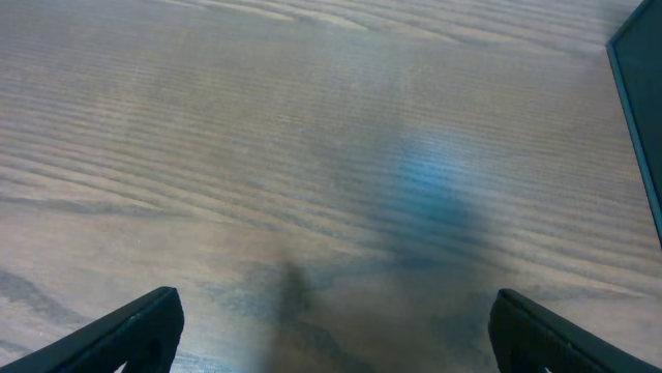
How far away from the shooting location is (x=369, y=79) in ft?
0.804

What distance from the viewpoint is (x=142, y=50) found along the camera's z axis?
0.260 meters

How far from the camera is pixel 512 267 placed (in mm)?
180

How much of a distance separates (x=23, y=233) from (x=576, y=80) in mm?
376

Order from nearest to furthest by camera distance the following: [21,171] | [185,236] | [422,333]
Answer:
1. [422,333]
2. [185,236]
3. [21,171]

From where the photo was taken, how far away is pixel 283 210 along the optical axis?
19.6cm

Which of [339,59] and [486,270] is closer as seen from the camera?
[486,270]

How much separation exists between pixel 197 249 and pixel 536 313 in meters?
0.163

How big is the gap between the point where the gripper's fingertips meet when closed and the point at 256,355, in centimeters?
8.8

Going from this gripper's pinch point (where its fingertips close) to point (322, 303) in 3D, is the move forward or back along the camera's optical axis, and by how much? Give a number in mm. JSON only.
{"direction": "forward", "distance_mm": 77}

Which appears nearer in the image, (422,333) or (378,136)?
(422,333)

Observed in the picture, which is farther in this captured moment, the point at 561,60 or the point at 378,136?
the point at 561,60

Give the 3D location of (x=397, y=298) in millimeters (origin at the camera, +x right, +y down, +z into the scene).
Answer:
(33, 57, 173)

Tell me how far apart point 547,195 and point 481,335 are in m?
0.096

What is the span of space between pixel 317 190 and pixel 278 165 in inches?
1.18

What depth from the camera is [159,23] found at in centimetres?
27.5

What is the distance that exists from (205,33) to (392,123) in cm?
17.0

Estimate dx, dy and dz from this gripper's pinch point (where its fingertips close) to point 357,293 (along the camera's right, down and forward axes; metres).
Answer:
(0.013, 0.022, 0.079)

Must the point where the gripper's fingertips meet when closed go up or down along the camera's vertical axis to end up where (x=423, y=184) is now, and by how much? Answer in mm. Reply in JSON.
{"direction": "up", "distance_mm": 35}

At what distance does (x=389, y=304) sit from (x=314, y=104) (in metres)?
0.139

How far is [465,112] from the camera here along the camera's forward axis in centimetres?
23.1

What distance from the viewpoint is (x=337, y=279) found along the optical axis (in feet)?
0.582

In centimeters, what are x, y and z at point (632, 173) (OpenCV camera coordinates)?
(18.8, -0.8, 20.9)

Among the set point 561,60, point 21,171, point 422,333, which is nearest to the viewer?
point 422,333

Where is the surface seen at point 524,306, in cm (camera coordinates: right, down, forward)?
(4.6, 2.9, 8.0)

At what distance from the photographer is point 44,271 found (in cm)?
17.9

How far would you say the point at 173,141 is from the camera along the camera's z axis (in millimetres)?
219
